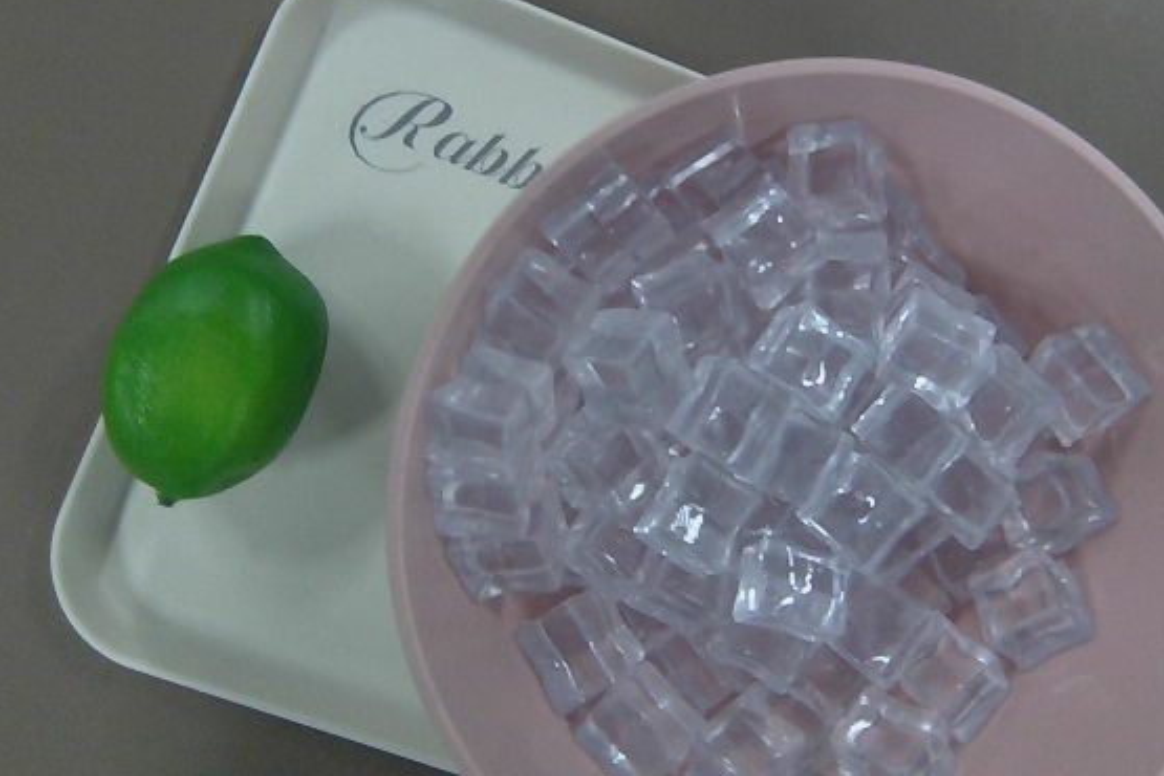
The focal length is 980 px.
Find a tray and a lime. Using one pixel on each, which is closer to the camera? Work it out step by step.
Tray: at (410, 93), depth: about 30.1 cm
Lime: at (214, 365), depth: about 24.6 cm
Depths: 24.6 < 30.1
Closer: lime
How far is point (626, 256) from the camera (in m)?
0.234
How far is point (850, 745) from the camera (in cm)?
25.9
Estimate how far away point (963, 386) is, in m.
0.247
